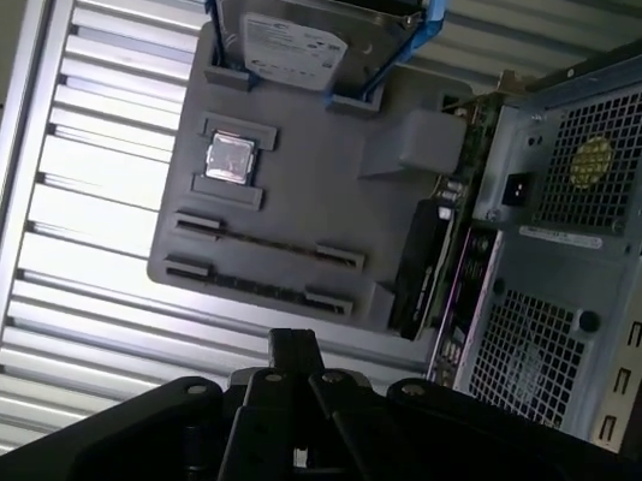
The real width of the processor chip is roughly 3.6 cm.
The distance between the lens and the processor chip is 35.2 cm.
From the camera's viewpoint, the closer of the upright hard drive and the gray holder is the upright hard drive.
